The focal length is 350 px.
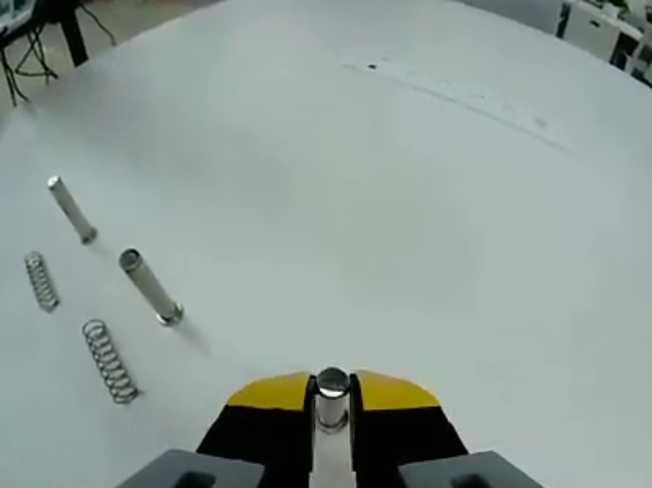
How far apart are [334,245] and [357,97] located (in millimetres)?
201

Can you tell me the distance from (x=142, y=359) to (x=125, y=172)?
0.179 meters

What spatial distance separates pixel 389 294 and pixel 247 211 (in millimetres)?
114

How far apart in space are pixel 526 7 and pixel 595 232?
2.867 ft

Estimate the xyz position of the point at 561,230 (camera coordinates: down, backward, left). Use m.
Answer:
(-0.008, -0.234, -0.190)

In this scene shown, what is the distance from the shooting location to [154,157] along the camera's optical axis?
279 millimetres

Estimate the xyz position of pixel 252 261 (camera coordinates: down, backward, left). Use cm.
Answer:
(1.1, -21.3, 4.6)

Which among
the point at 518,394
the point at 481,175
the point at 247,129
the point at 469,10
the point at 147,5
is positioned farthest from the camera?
the point at 147,5

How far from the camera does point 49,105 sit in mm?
371

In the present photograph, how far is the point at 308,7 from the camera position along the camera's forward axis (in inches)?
23.62

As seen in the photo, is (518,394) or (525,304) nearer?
(518,394)

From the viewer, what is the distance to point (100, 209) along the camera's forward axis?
9.42 inches

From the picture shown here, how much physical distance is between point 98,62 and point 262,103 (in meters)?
0.400

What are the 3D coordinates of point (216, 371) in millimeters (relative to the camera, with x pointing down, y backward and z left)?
(68, -169, 58)

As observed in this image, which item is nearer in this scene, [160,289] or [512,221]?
[160,289]

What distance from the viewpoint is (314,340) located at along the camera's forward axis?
0.599ft

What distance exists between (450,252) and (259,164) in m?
0.162

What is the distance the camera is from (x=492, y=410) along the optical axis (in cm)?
15.5

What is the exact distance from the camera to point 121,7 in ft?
12.522

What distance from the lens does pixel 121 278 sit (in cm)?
20.1

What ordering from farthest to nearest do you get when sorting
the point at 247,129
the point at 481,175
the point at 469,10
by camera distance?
the point at 469,10
the point at 247,129
the point at 481,175

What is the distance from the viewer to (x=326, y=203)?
0.808 feet

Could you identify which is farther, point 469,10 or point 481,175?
point 469,10
